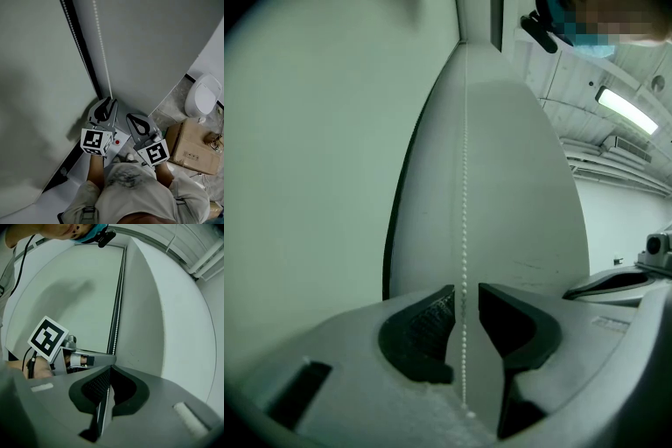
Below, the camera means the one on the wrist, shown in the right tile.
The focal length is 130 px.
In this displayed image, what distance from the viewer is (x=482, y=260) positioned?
4.87 inches

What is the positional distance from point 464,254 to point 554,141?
8.10 inches

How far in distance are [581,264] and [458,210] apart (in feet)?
0.488

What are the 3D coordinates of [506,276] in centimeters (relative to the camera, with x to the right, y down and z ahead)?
(5.5, 5.2, 11.5)

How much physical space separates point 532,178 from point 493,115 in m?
0.131

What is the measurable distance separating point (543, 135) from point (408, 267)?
25.5cm

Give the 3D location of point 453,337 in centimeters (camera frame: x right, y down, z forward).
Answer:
(0.4, 12.6, 12.0)

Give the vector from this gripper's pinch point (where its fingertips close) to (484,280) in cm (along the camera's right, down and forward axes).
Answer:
(1.7, 0.2, 1.0)

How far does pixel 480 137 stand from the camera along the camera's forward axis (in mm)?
161

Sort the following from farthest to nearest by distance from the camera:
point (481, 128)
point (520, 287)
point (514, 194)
point (481, 128)
point (514, 194)
point (520, 287)

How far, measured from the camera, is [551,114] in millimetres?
978

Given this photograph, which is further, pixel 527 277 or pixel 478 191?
pixel 478 191

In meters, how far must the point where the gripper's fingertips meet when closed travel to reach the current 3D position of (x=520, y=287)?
0.052

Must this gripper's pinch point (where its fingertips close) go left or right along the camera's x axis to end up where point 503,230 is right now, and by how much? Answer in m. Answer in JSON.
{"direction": "right", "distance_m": 0.037}

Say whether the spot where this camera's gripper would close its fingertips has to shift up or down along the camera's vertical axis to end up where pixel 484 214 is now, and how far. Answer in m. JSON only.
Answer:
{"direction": "up", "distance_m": 0.063}

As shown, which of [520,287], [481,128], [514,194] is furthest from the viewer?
[481,128]

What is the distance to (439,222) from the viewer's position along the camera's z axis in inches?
5.55

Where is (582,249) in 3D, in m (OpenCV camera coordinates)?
(0.145, 0.029, 0.101)

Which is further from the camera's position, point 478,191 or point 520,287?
point 478,191

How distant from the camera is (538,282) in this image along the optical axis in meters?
0.106

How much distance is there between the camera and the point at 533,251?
4.50 inches

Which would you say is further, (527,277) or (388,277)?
(388,277)

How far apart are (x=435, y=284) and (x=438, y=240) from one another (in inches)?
1.79

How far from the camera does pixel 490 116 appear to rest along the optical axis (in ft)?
0.556

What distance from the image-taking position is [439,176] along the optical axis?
0.508 feet

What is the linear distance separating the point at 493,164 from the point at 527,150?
5.7 cm

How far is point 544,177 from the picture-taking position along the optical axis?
13.0 cm
